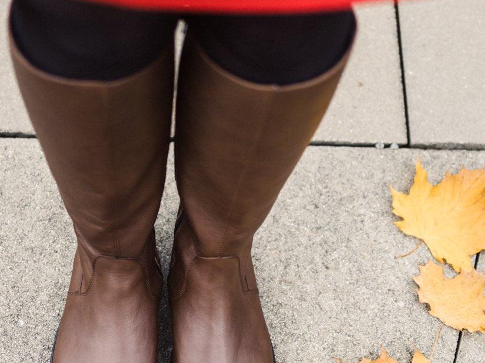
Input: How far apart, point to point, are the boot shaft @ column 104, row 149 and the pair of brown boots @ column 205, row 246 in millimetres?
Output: 183
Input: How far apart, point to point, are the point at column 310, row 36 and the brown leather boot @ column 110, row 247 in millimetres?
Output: 283
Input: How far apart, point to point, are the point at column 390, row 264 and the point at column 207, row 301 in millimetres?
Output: 258
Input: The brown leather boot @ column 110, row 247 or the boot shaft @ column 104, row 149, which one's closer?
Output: boot shaft
